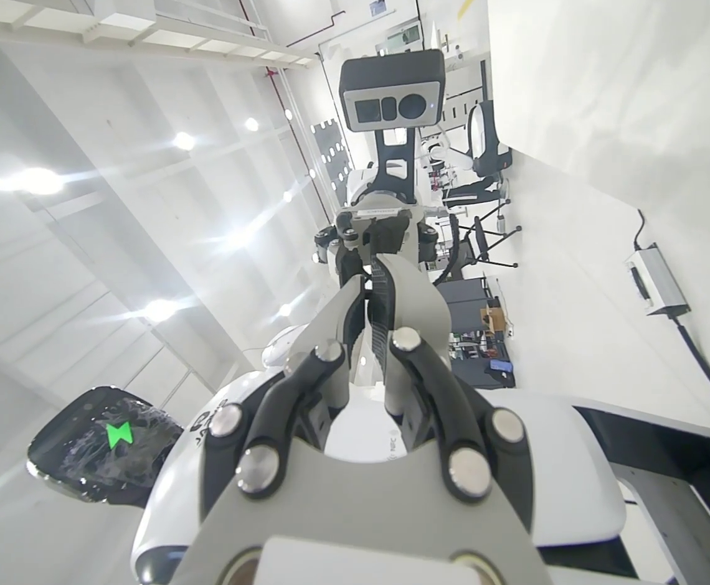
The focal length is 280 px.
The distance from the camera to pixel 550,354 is 264cm.
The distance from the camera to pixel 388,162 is 23cm.
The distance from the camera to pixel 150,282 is 368cm.
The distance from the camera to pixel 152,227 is 362cm.
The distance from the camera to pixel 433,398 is 8cm.
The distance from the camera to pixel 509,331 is 427cm.
